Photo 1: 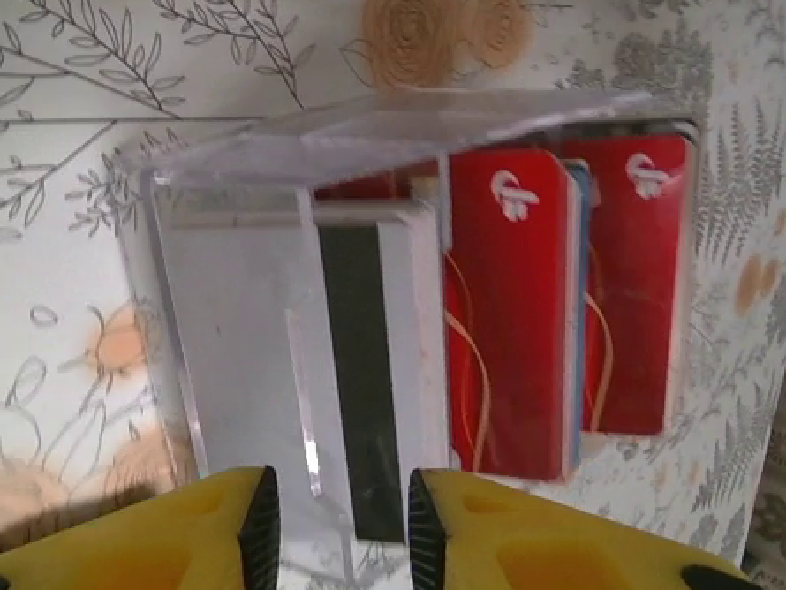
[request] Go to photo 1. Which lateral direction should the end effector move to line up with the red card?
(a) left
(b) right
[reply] (b)
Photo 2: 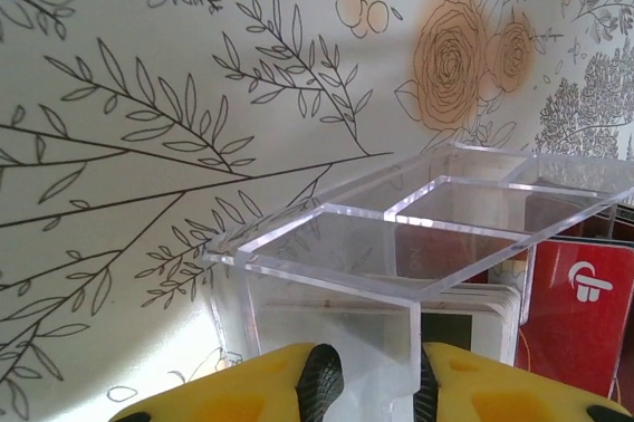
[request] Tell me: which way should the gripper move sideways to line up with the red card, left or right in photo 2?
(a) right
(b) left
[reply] (a)
